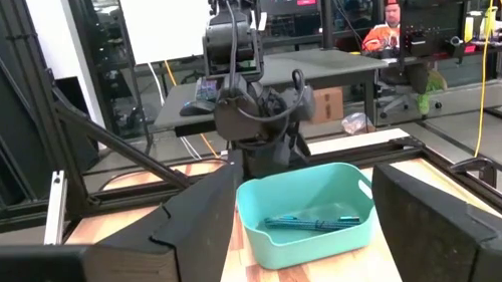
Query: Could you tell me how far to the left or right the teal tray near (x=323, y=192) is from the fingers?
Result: Right by 6.4 cm
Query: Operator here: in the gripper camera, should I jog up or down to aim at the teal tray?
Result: Down
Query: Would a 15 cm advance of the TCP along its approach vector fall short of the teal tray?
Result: Yes
